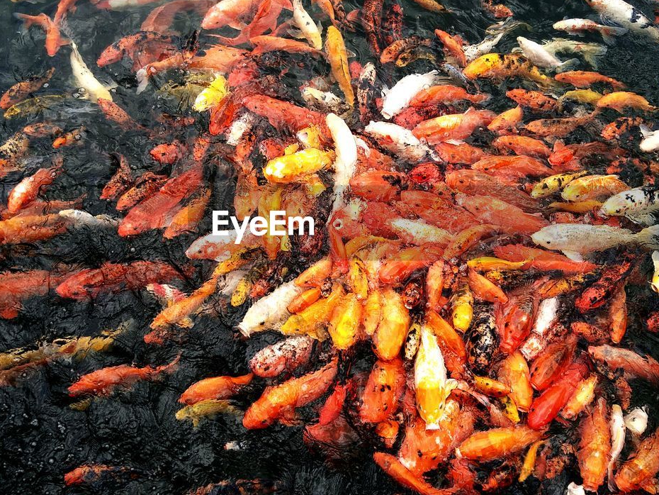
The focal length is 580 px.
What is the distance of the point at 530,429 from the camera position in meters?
4.04

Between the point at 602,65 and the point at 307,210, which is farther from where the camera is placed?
the point at 602,65

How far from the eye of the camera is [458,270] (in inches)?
178

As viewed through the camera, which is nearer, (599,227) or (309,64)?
(599,227)

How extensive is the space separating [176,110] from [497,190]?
319 centimetres

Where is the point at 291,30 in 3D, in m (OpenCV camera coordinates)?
(-0.41, -2.34, 6.21)

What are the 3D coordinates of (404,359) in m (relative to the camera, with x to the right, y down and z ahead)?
(0.53, 0.79, 4.18)

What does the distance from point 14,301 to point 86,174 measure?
1.37 m

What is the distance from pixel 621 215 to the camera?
16.1 ft

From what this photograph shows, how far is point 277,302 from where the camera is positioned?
442 cm

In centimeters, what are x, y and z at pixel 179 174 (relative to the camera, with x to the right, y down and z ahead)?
(-136, -66, 526)

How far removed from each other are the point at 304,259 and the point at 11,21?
4.83 meters

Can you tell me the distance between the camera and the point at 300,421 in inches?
166

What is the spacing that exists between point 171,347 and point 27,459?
1.21 m

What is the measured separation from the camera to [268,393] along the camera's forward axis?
4.14 metres

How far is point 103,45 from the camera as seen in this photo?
6438 millimetres

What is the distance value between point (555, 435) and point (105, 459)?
3126mm

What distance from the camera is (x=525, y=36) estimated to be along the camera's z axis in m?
6.75

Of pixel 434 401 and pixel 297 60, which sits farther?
pixel 297 60

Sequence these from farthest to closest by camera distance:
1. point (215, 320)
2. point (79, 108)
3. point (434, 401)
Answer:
point (79, 108) → point (215, 320) → point (434, 401)

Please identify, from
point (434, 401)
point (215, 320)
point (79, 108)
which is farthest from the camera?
point (79, 108)

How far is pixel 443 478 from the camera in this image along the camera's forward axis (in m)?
4.01

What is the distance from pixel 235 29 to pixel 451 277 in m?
4.05
